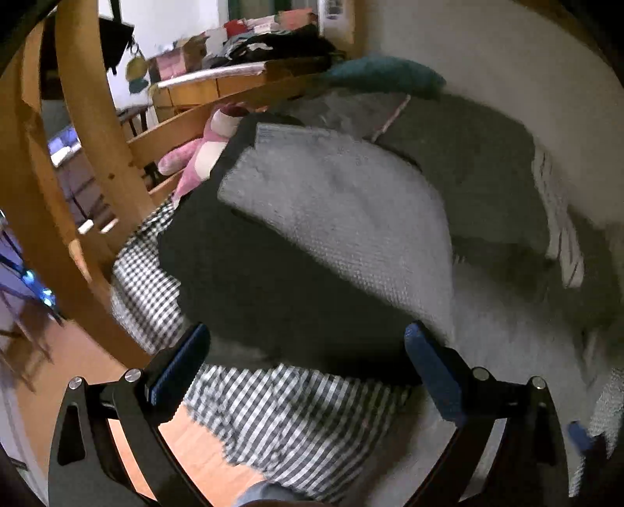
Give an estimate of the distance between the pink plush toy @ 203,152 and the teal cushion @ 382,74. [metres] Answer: Roughly 0.592 m.
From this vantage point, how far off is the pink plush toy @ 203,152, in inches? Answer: Roughly 17.7 in from the viewpoint.
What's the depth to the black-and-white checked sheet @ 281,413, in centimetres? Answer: Approximately 25.3 cm.
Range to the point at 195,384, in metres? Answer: About 0.277 m from the camera.
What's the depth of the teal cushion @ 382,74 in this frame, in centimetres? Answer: Somewhere near 56.7 cm.
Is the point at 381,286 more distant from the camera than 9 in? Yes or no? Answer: no
